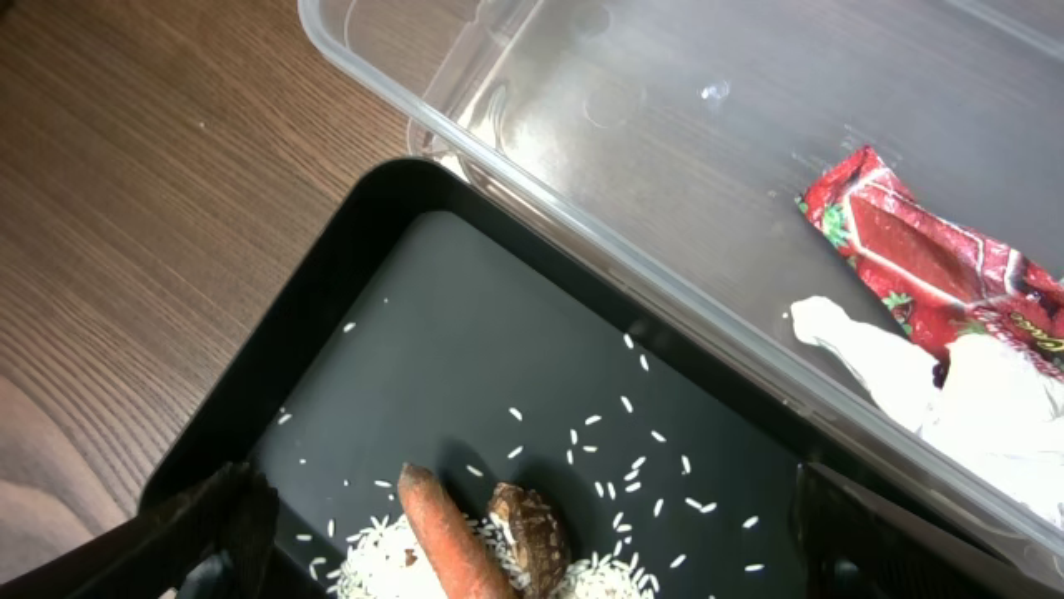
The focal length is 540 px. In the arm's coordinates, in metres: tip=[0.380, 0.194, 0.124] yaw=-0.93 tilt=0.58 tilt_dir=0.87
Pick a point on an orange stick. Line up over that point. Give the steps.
Orange stick: pixel (458, 541)
Spot straight below the gripper: (574, 417)
Gap right in the picture ≈ -0.043 m
Gap up in the picture ≈ -0.046 m
Picture right, in the arm's axes = (cos(yaw), sin(yaw)) = (cos(-0.93), sin(-0.93)) = (0.598, -0.802)
Picture up, in the arm's axes = (-sin(yaw), cos(yaw)) = (0.802, 0.598)
Move = gap right × picture right + gap up × picture up = -0.043 × (0.598, -0.802) + (-0.046) × (0.802, 0.598) = (-0.063, 0.007) m
Target = tip + move = (0.380, 0.194) + (-0.063, 0.007) = (0.317, 0.201) m
Length of the move = √((-0.063)² + 0.007²) = 0.063 m
Lined up before the move (within 0.02 m)? 0.063 ≥ 0.02, so no
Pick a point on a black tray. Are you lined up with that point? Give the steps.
Black tray: pixel (418, 335)
Spot straight below the gripper: (574, 417)
Gap right in the picture ≈ -0.069 m
Gap up in the picture ≈ 0.033 m
Picture right, in the arm's axes = (cos(yaw), sin(yaw)) = (cos(-0.93), sin(-0.93)) = (0.598, -0.802)
Picture up, in the arm's axes = (-sin(yaw), cos(yaw)) = (0.802, 0.598)
Move = gap right × picture right + gap up × picture up = -0.069 × (0.598, -0.802) + 0.033 × (0.802, 0.598) = (-0.015, 0.075) m
Target = tip + move = (0.380, 0.194) + (-0.015, 0.075) = (0.365, 0.269) m
Length of the move = √((-0.015)² + 0.075²) = 0.076 m
Lined up (within 0.02 m)? 0.076 ≥ 0.02, so no
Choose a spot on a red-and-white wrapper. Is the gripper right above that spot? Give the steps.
Red-and-white wrapper: pixel (931, 257)
Spot straight below the gripper: (574, 417)
Gap right in the picture ≈ 0.128 m
Gap up in the picture ≈ 0.062 m
Picture right, in the arm's axes = (cos(yaw), sin(yaw)) = (cos(-0.93), sin(-0.93)) = (0.598, -0.802)
Picture up, in the arm's axes = (-sin(yaw), cos(yaw)) = (0.802, 0.598)
Move = gap right × picture right + gap up × picture up = 0.128 × (0.598, -0.802) + 0.062 × (0.802, 0.598) = (0.126, -0.066) m
Target = tip + move = (0.380, 0.194) + (0.126, -0.066) = (0.506, 0.128) m
Length of the move = √(0.126² + (-0.066)²) = 0.142 m
Lined up (within 0.02 m)? 0.142 ≥ 0.02, so no
